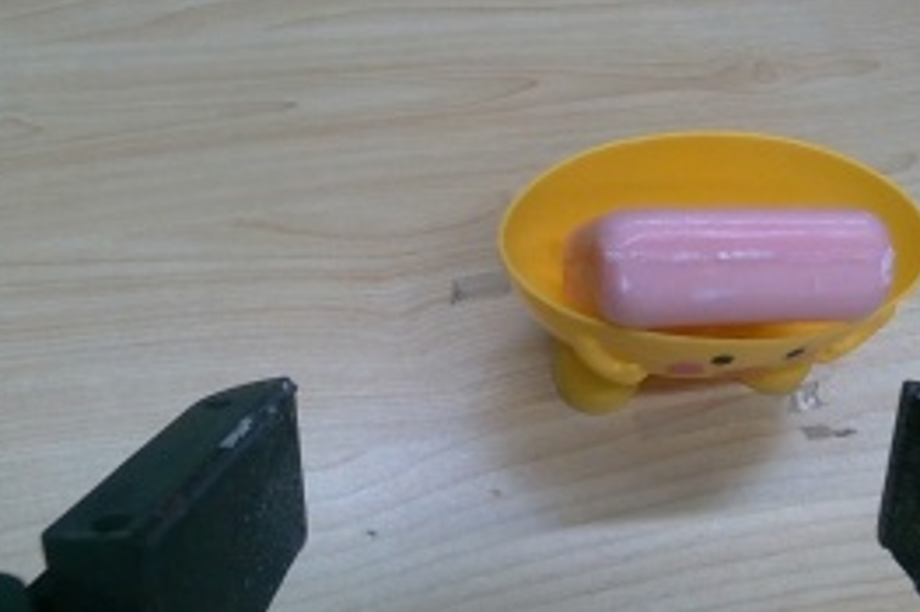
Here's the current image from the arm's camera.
<question>Is the slick pink soap bar too wide for the robot's fingers, which open to 1.3cm?
A. No B. Yes</question>
<answer>B. Yes</answer>
<question>Camera directions only: what left/right, up/down and forward/back move takes the slick pink soap bar near (736, 267) to the light yellow plastic dish near (550, 236)?
A. right 4cm, up 2cm, forward 4cm B. left 4cm, up 2cm, forward 4cm</question>
<answer>B. left 4cm, up 2cm, forward 4cm</answer>
